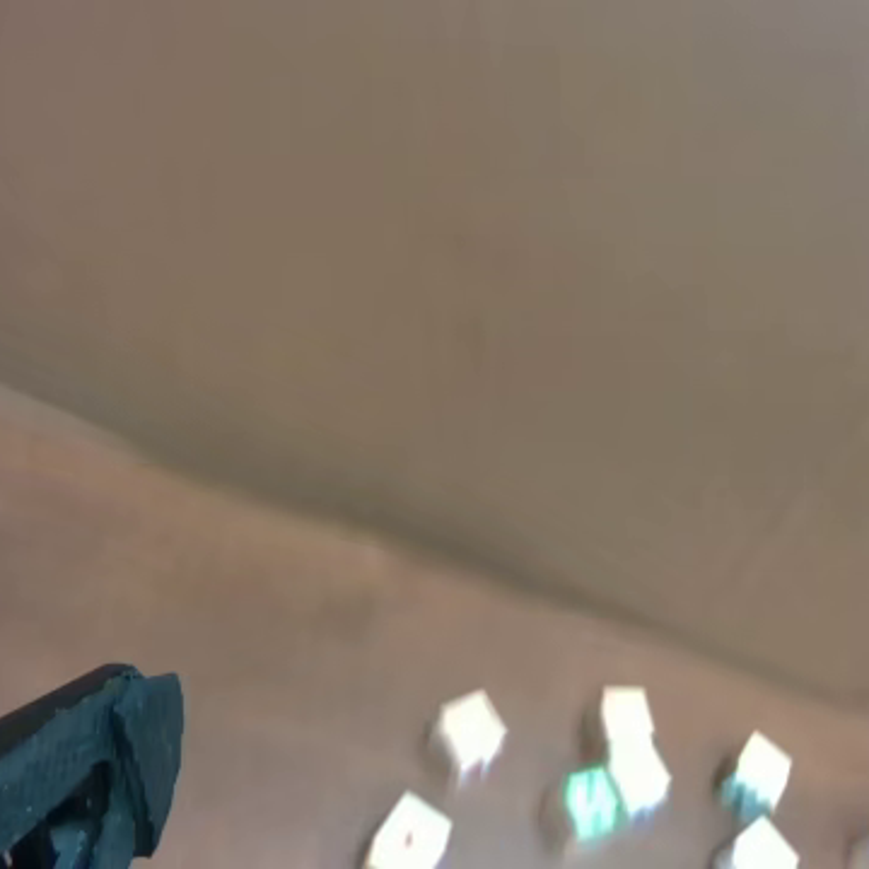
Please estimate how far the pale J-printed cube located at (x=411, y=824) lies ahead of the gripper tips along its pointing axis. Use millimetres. approx. 196 mm
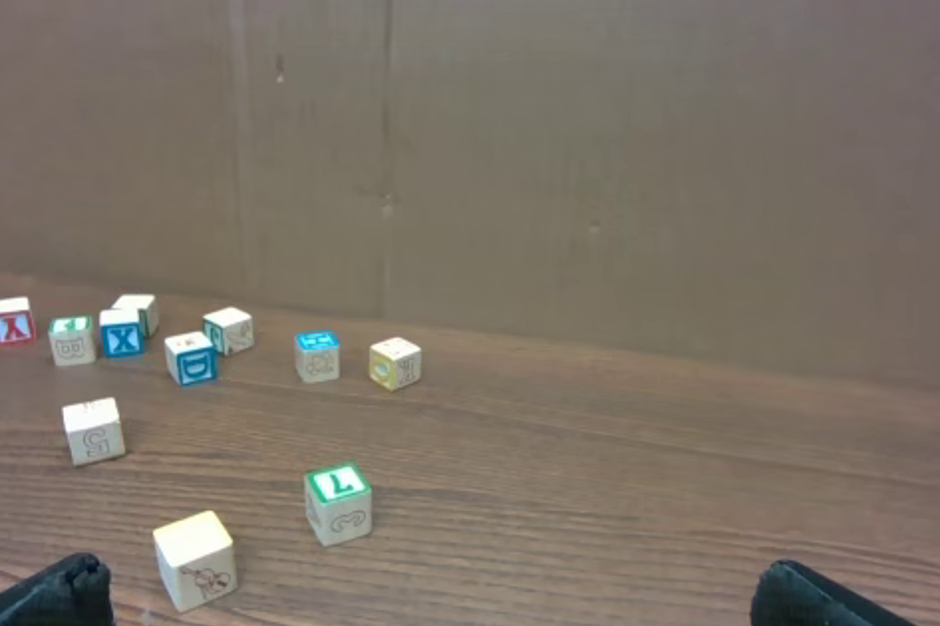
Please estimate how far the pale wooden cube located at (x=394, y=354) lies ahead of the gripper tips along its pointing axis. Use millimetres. approx. 391 mm
